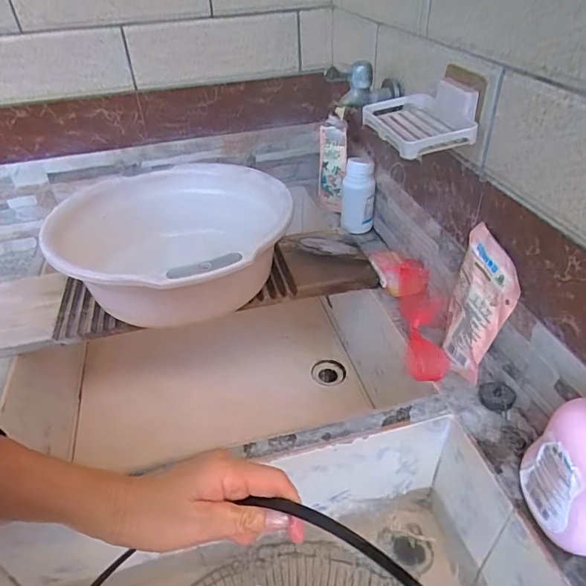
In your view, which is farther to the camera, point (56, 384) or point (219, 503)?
point (56, 384)

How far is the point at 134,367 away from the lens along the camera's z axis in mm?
816

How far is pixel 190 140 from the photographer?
2.862 ft

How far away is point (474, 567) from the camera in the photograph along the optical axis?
49.9cm

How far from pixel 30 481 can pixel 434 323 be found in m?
0.46

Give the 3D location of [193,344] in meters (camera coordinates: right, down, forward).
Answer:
(-0.183, 0.095, 0.848)

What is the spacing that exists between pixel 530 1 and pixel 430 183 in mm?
232

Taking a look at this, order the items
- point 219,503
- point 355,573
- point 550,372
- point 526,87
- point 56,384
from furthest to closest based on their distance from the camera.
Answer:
point 56,384 → point 355,573 → point 550,372 → point 526,87 → point 219,503

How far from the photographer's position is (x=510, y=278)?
437 mm

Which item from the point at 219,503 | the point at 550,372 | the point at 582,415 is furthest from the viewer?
the point at 550,372

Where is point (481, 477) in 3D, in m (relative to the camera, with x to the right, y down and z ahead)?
(0.188, 0.184, 0.457)

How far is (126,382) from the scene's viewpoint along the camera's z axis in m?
0.81

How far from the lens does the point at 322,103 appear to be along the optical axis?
87.9 centimetres

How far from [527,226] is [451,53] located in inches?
8.94

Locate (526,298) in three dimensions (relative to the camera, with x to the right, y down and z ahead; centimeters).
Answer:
(22.9, 0.5, 44.9)

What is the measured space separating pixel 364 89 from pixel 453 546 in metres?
0.58

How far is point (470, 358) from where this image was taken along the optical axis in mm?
495

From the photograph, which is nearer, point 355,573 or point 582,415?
point 582,415

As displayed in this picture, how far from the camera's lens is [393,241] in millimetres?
743

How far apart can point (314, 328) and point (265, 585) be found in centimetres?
45.9

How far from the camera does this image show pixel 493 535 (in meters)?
0.46

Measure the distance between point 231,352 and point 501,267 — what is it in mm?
524
